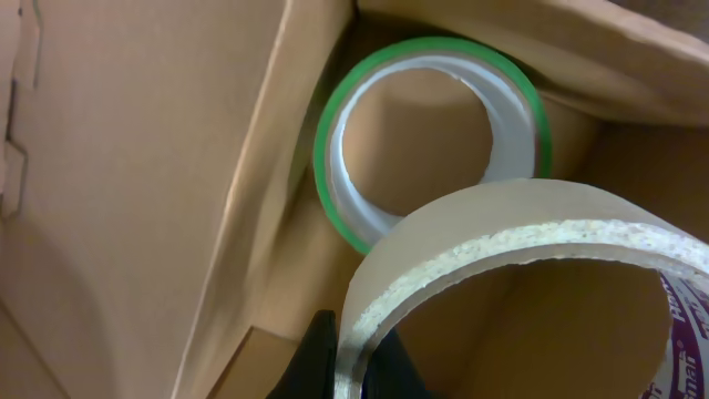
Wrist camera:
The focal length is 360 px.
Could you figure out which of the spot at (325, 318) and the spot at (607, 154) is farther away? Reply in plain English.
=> That's the spot at (607, 154).
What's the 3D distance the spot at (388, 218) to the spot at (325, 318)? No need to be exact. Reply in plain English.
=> Estimated: 11 cm.
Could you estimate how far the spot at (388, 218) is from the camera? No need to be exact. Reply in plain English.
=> 19 cm.
